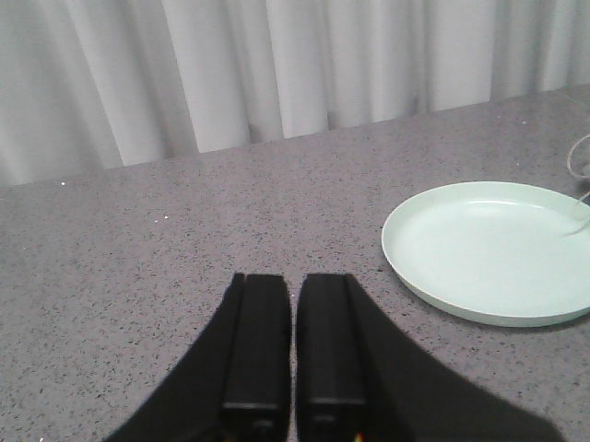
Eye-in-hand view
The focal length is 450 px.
1. what depth is the surface at (539, 295) at
33.5 cm
2. Estimate the distance between the camera and the surface at (531, 183).
47.3 cm
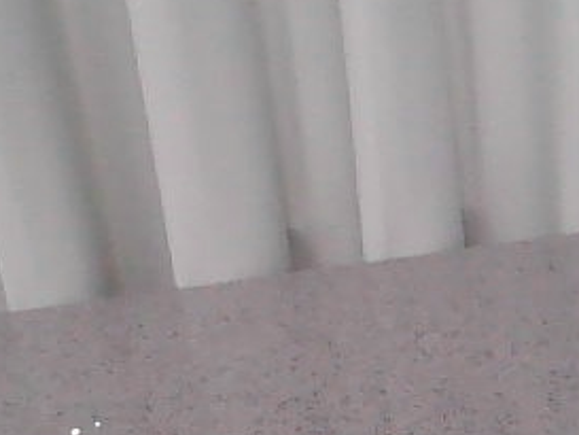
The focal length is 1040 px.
3. what depth is the surface at (355, 141) at
68.7 cm
4. Estimate the distance between the camera and the surface at (147, 138).
71.2 cm
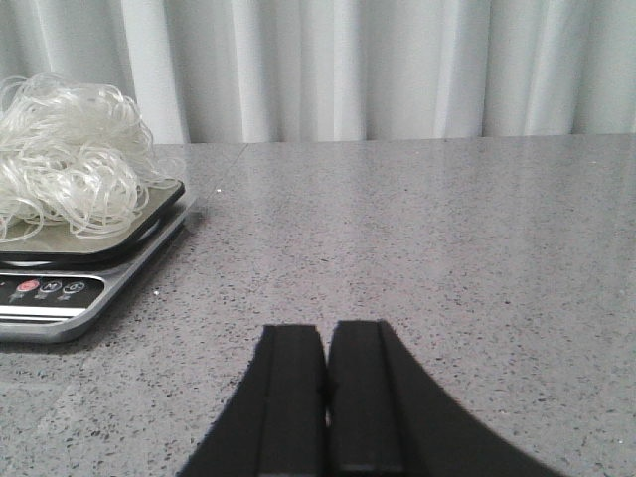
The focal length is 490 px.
5. what depth is the surface at (434, 42) at
65.6 cm
6. Estimate the distance between the camera and the surface at (244, 214).
45.2 cm
